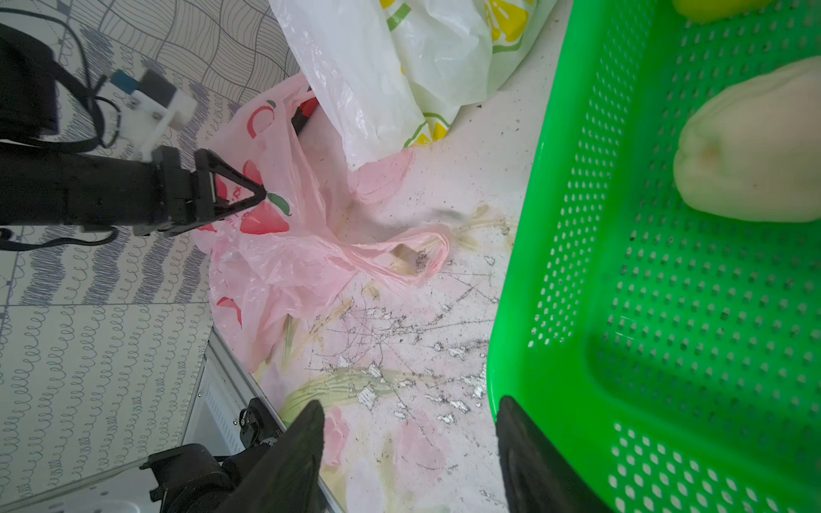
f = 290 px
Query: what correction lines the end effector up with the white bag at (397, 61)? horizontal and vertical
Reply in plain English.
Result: Jog 0.9 cm to the left and 11.0 cm up.
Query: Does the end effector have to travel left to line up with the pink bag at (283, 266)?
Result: yes
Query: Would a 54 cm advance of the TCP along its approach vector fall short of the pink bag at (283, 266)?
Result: no
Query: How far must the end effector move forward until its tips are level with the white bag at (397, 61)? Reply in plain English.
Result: 18.4 cm or so.
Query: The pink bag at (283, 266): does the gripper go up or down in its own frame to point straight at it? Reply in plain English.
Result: For pointing at the pink bag at (283, 266), the required vertical shift in the end effector's frame is down.
